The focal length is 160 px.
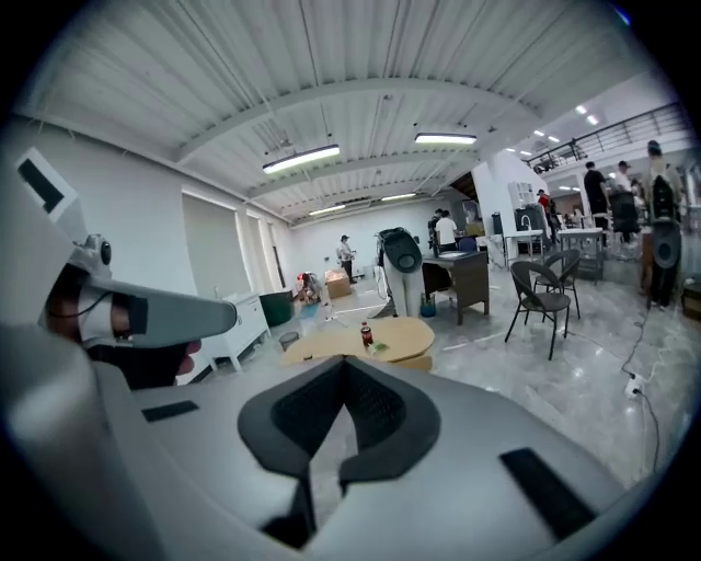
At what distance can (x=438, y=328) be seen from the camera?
67.28 inches

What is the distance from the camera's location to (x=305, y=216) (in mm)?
5172

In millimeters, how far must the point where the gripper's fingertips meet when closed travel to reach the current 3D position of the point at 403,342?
927

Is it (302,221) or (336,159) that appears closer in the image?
(336,159)

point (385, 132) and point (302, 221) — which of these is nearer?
point (385, 132)

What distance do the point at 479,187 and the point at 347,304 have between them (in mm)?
4743

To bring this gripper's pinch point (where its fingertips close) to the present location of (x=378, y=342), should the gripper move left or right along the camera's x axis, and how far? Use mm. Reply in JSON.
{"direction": "right", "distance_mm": 188}

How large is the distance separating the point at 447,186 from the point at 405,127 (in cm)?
362.3

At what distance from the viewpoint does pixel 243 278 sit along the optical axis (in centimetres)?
315.8

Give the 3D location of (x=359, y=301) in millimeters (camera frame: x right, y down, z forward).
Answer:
(250, 568, 3483)

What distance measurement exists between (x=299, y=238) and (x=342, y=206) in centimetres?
170.7

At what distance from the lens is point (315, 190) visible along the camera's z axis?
4.222 meters

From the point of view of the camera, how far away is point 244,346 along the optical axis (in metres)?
1.926

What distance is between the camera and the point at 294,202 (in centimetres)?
469.5

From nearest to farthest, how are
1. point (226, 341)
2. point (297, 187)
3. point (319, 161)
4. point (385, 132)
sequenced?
point (226, 341), point (385, 132), point (319, 161), point (297, 187)

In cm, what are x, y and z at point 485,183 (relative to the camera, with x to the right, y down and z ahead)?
(363.2, -242.0, 327.8)

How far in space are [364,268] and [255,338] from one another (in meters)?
3.807

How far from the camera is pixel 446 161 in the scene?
3.201m

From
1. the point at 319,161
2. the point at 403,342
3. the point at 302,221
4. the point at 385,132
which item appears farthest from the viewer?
the point at 302,221

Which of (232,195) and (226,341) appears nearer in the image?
(226,341)

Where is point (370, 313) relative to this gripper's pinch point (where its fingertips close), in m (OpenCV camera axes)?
(0.383, 0.589, 2.575)

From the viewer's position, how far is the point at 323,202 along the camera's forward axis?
490.4 centimetres

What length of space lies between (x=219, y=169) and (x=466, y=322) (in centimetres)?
427.1

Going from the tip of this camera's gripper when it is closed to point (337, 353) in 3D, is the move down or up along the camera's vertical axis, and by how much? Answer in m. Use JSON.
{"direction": "down", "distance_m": 0.422}

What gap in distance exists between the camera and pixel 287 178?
10.344 ft

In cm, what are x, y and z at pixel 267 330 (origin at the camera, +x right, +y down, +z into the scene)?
(-135.9, 93.6, 256.9)

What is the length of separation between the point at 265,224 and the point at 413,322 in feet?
15.439
